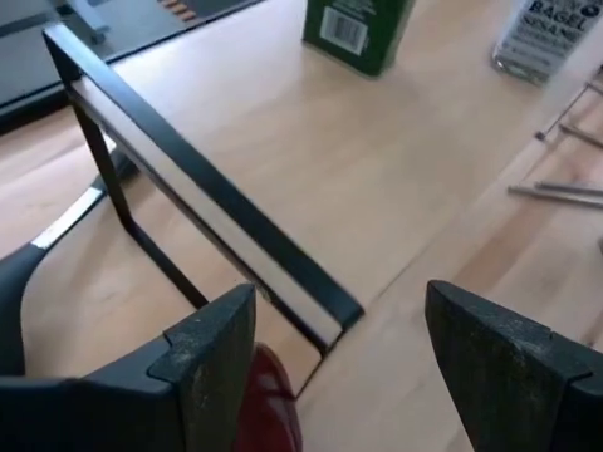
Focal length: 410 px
the surface at (13, 365) depth estimate:
10 in.
closer to camera (the surface at (231, 43) vs the surface at (142, 117)):
The surface at (142, 117).
the surface at (69, 266) ↔ the surface at (163, 301) distance:
3 in.
the surface at (163, 301) or the surface at (217, 123) farther away:
The surface at (163, 301).
Distance (the surface at (581, 249), the surface at (13, 365)):
19 in.
distance camera to the surface at (69, 266):
13 in.
the surface at (217, 123)–the surface at (231, 43) distance:
3 in.
